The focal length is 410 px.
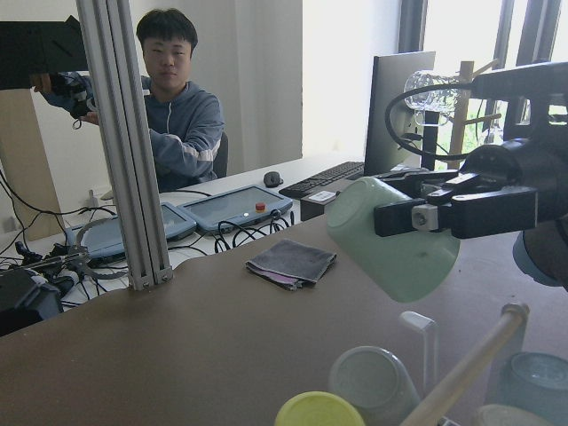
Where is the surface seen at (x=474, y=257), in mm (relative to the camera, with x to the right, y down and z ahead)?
(306, 68, 665)

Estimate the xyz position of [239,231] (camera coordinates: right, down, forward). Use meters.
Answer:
(-0.107, 0.037, 0.979)

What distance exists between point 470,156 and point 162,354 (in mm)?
420

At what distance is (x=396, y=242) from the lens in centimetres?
30.1

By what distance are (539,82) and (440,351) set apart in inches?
12.70

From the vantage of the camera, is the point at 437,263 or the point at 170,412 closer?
the point at 437,263

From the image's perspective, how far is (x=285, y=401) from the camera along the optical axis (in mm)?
450

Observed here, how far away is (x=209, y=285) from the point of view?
641 mm

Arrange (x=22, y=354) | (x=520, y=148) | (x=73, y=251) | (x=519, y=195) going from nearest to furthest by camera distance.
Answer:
1. (x=519, y=195)
2. (x=520, y=148)
3. (x=22, y=354)
4. (x=73, y=251)

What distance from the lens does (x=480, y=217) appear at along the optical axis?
26.5cm

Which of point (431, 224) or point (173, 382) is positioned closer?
point (431, 224)

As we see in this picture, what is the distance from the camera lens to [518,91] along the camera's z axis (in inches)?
12.85

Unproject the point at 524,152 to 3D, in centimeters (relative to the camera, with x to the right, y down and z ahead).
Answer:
(17.6, -4.6, 30.2)

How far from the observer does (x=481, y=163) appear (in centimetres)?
31.8

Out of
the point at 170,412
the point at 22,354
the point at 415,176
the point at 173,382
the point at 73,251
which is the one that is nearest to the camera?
the point at 415,176

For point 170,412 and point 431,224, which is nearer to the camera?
point 431,224

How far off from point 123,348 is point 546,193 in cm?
49.8

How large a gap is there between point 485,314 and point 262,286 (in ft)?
1.026

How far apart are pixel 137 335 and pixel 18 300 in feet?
0.685

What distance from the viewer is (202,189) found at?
1229 mm

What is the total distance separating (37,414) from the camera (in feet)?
1.484

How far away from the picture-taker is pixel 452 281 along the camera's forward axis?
61.2 cm

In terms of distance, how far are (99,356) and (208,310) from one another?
14.8 centimetres
